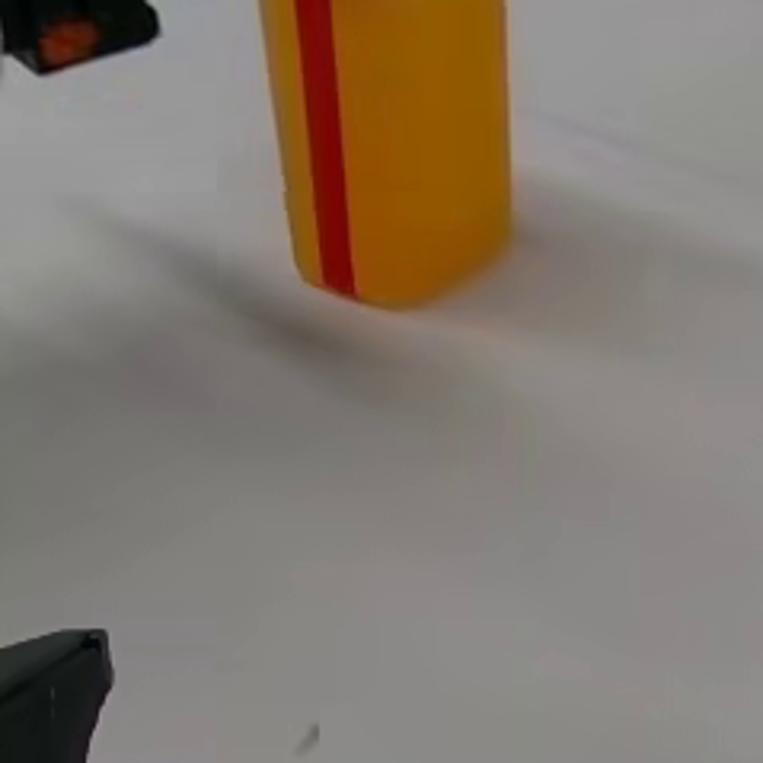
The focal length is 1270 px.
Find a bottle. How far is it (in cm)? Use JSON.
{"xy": [381, 36], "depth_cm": 29.4}
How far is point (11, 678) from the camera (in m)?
0.084
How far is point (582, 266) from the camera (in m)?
0.346
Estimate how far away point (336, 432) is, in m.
0.292
